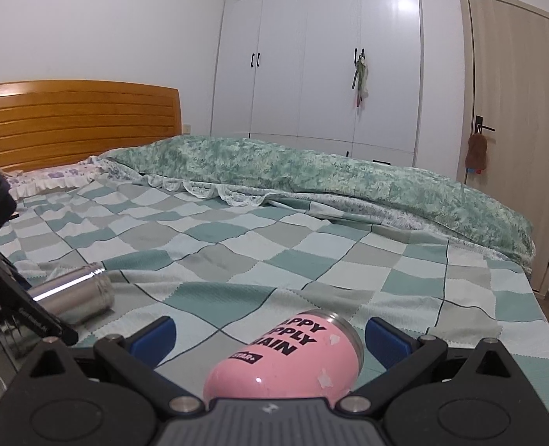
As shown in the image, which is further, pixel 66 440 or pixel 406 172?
pixel 406 172

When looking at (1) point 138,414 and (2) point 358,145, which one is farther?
(2) point 358,145

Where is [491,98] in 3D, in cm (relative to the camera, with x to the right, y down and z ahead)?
(138.3, -84.3, 135.6)

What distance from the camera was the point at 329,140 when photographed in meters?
1.991

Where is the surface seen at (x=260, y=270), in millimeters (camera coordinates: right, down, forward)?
(-22, 74, 455)

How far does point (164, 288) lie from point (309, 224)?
1.331 ft

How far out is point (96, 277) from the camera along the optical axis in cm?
29.0

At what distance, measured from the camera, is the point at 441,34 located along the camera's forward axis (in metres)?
1.408

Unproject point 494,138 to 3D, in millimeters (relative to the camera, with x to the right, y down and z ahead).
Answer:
(1399, -580, 1407)

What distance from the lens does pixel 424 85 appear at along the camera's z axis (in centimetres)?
157.2

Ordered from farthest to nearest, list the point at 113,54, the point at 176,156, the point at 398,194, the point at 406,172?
the point at 113,54
the point at 176,156
the point at 406,172
the point at 398,194

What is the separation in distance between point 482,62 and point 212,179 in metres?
1.858

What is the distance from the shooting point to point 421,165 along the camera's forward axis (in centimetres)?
170.3

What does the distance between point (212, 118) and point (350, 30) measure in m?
1.412

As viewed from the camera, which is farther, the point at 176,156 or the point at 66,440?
the point at 176,156

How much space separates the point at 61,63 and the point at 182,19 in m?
1.097

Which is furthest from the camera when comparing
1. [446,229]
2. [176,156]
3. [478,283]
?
[176,156]

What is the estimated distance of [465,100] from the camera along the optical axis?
1.456 meters

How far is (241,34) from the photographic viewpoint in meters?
2.151

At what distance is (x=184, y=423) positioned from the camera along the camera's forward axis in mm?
46

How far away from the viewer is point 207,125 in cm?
246.0

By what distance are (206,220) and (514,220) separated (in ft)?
2.871

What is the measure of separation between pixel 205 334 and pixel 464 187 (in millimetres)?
886
